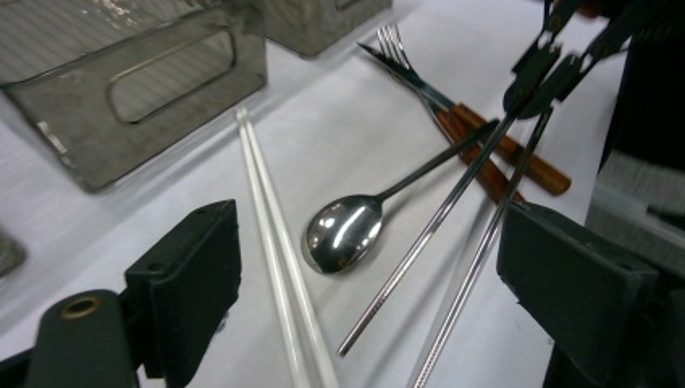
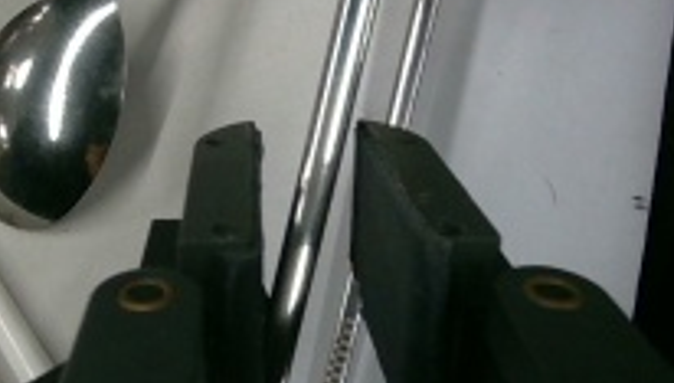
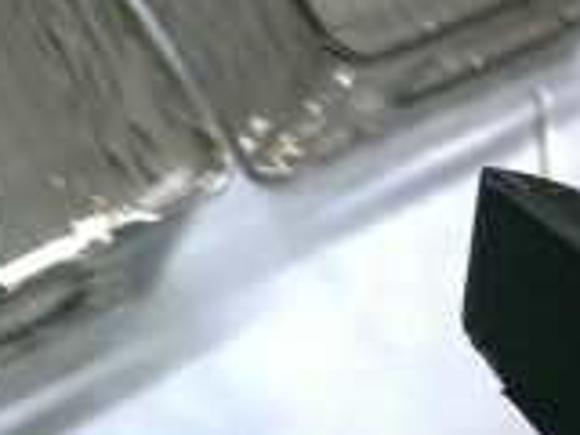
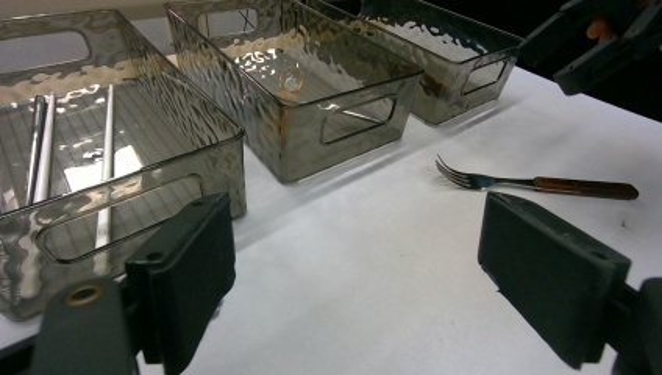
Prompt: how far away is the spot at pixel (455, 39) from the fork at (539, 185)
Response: Close to 268 millimeters.

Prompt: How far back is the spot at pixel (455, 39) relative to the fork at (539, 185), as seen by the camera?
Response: Roughly 167 millimeters.

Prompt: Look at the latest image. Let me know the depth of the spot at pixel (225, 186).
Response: It's 229 millimeters away.

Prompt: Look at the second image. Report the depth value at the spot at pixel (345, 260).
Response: Its depth is about 134 millimeters.

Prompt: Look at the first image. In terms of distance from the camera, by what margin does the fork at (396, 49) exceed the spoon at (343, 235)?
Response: 136 millimeters behind.

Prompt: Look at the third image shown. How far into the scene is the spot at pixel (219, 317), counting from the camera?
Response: I'd estimate 234 millimeters.

